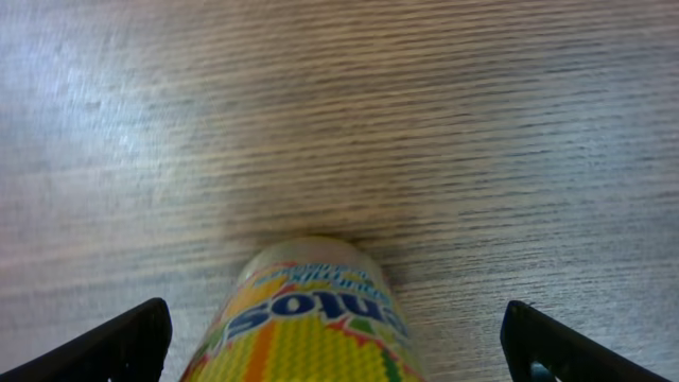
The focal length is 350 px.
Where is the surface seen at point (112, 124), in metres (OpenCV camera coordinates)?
(-0.073, -0.021, 0.112)

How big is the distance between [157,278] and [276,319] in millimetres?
77

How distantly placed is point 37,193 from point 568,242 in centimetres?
18.7

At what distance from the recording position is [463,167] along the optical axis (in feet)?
0.39

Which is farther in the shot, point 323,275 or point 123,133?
point 123,133

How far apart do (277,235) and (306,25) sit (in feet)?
0.23

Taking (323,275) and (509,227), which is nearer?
(323,275)

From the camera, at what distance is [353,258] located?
10.7 centimetres

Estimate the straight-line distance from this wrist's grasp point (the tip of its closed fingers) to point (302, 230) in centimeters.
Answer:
3.5

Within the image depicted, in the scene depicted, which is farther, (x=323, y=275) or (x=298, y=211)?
(x=298, y=211)

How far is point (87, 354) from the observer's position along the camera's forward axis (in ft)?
0.21

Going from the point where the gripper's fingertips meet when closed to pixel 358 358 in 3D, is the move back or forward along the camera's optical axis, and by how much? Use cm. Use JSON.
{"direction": "back", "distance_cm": 3.7}

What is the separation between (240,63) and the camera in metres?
0.11

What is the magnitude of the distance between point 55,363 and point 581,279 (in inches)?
6.18

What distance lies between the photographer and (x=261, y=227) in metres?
0.12

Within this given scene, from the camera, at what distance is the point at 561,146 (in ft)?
0.39

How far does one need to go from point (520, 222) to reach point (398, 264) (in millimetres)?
46

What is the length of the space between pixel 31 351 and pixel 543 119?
7.93 inches

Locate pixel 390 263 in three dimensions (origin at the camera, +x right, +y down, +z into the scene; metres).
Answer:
(0.020, 0.027, 0.124)

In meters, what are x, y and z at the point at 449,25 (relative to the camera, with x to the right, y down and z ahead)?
(0.036, -0.053, 0.110)

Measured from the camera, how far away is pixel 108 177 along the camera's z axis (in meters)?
0.12

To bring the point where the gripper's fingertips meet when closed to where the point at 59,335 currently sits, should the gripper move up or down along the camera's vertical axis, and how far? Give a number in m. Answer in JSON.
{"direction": "down", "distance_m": 0.019}

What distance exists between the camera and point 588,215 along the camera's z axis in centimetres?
12.3

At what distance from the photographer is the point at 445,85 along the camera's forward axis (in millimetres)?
113

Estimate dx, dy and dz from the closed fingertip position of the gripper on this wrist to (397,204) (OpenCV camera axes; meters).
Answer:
(0.021, -0.030, 0.025)
